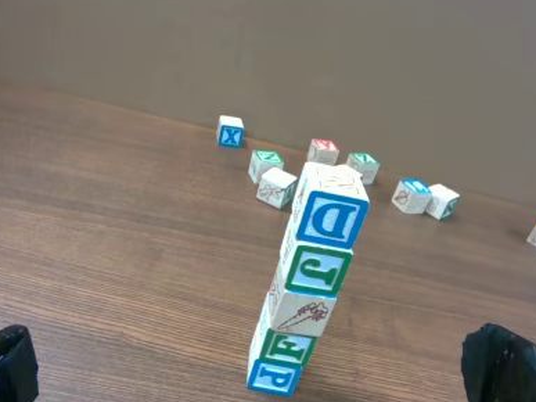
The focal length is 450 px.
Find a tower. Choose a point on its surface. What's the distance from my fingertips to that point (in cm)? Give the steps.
Where the fingertips would meet: at (252, 349), depth ≈ 9.5 cm
Tower: at (308, 280), depth ≈ 23.1 cm
Ahead = object depth - fingertip depth = 23.1 - 9.5 = 13.6 cm
Right of the fingertips ≈ 2.7 cm
Down from the fingertips ≈ 1.3 cm
Straight-line distance = √(ahead² + right² + down²) = √(13.6² + 2.7² + 1.3²) = 13.9 cm
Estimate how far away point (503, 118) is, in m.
0.583
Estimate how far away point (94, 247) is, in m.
0.364
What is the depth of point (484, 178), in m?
0.626
